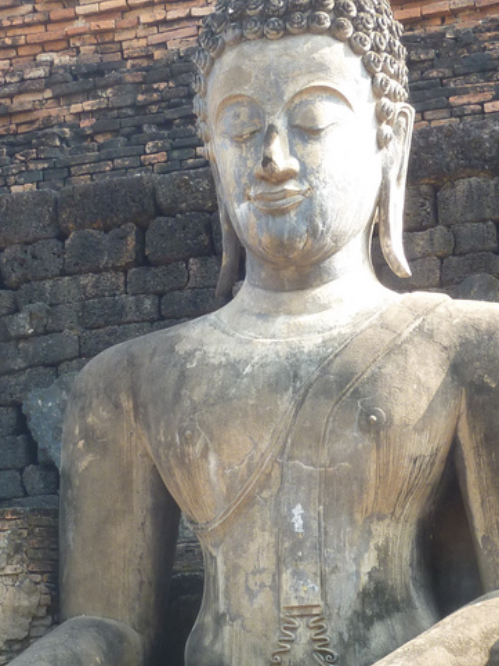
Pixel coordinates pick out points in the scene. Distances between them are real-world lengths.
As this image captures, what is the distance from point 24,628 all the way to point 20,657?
0.75 metres

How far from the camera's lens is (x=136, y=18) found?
11.3 meters

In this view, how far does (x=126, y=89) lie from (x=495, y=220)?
3204mm

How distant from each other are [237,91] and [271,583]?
1748 millimetres

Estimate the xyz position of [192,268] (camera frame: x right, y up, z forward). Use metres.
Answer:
(-0.25, 0.28, 8.55)

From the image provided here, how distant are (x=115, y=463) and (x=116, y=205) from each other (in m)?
2.17

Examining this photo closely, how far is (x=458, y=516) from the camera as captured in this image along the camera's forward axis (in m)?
6.49

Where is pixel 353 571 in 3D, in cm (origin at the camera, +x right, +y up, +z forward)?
(33, -77, 614)

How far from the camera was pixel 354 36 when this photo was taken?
6.80m

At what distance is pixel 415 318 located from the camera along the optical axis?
6.50 meters

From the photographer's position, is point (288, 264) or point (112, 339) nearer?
point (288, 264)

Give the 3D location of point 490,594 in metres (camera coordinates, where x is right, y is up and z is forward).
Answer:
(0.76, -0.83, 6.03)

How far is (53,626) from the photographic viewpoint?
7141 millimetres

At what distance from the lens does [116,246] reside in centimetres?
863

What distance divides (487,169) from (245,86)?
1.93 meters

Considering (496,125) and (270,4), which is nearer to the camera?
(270,4)

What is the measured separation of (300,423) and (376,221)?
42.2 inches

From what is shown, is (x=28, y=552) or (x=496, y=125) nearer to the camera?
(x=28, y=552)

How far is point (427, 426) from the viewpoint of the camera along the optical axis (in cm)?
624

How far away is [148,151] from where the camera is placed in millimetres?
10504

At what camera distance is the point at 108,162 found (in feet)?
34.6
